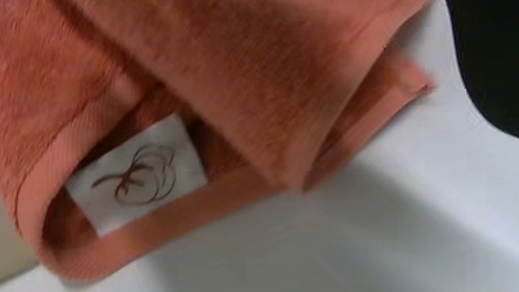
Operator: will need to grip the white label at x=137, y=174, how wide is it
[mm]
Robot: The width of the white label at x=137, y=174 is 30mm.
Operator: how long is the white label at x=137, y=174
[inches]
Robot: Lengthwise, the white label at x=137, y=174 comes in at around 2.1in.
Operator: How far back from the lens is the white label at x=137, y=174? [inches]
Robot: Relative to the camera, the white label at x=137, y=174 sits at a depth of 8.1in.
